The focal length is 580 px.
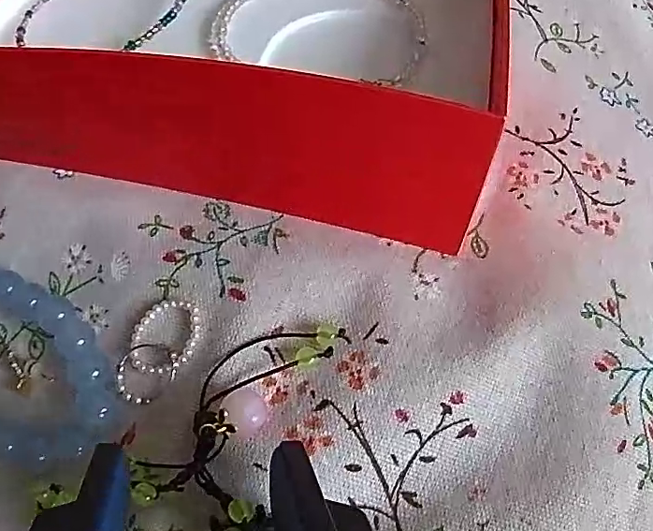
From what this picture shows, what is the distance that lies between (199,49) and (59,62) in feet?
0.142

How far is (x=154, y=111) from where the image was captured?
145 mm

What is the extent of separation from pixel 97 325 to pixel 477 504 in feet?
0.369

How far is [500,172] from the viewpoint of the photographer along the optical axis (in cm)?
18.2

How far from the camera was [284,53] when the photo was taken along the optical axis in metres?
0.162

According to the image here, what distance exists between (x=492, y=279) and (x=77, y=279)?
0.121m

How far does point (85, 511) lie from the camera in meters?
0.084

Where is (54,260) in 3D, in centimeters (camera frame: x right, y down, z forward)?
(-8.3, -0.2, 16.3)

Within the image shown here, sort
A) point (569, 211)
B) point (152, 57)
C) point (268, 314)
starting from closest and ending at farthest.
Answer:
point (152, 57)
point (268, 314)
point (569, 211)

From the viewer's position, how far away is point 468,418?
138mm

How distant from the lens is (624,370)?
0.143m

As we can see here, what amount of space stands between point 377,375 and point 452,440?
25 millimetres

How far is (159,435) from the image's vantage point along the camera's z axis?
13.5 centimetres

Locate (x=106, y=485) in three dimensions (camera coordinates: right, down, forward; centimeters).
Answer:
(-3.8, 3.9, 9.2)

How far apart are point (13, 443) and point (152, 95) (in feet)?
0.335

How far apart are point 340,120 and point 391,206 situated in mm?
31

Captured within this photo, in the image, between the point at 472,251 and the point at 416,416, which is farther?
the point at 472,251

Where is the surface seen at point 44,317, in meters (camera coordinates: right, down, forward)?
(-0.082, 0.015, 0.154)

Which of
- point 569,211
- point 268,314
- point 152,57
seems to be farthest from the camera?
point 569,211

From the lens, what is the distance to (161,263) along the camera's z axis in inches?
6.29

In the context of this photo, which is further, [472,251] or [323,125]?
[472,251]

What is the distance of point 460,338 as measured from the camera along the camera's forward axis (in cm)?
14.8

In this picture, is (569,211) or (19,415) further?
(569,211)
